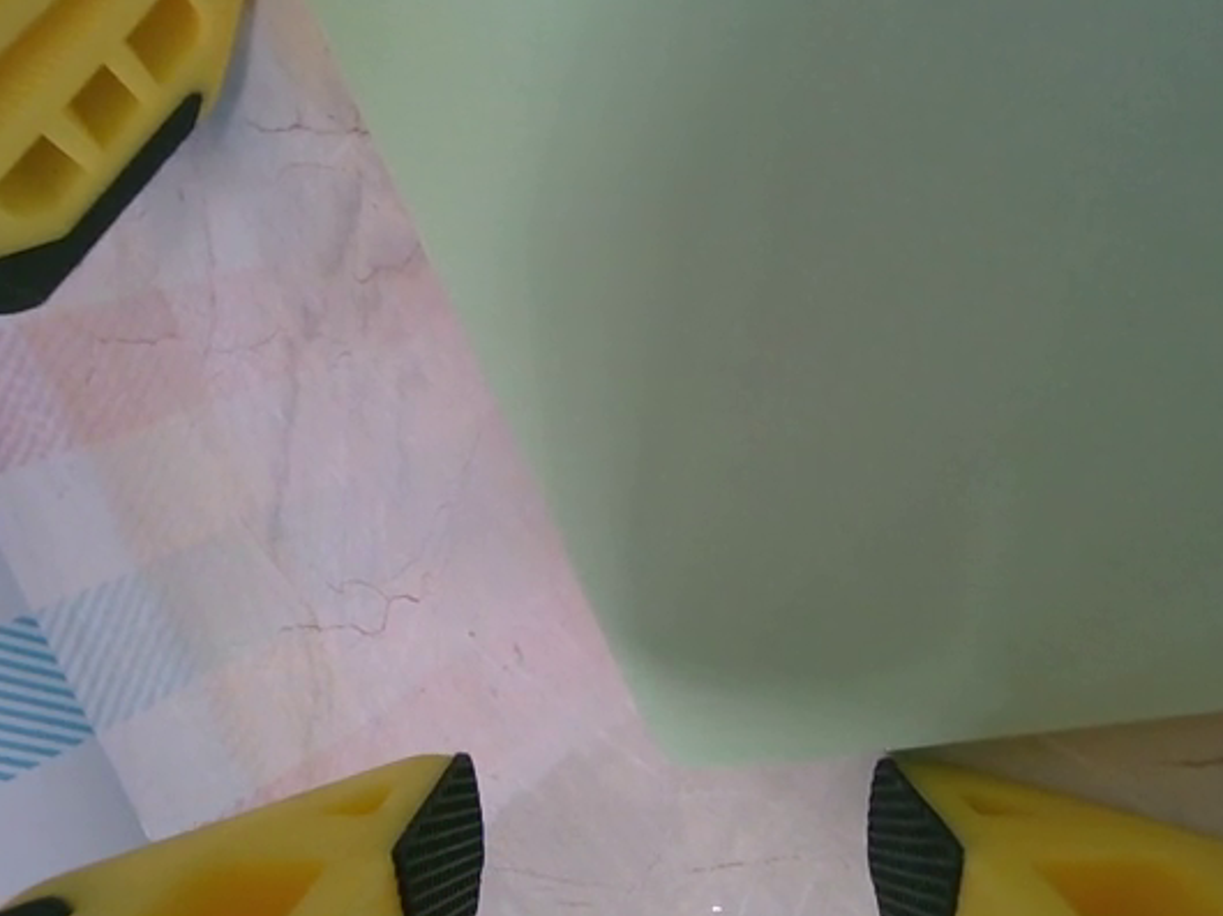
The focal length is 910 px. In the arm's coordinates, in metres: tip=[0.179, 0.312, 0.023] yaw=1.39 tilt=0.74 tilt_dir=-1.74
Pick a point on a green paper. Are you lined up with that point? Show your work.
Green paper: pixel (928, 266)
Where the gripper would land if lowered straight down: (765, 720)
Error right in the picture ≈ 0.014 m
Error up in the picture ≈ 0.054 m
Picture right, in the arm's axes = (cos(yaw), sin(yaw)) = (cos(1.39), sin(1.39)) = (0.180, 0.984)
Picture up, in the arm's axes = (-sin(yaw), cos(yaw)) = (-0.984, 0.180)
Move = error right × picture right + error up × picture up = 0.014 × (0.180, 0.984) + 0.054 × (-0.984, 0.180) = (-0.051, 0.023) m
Target = tip + move = (0.179, 0.312) + (-0.051, 0.023) = (0.128, 0.335) m
Distance to move = √((-0.051)² + 0.023²) = 0.056 m
Lined up (within 0.02 m)? 0.056 ≥ 0.02, so no
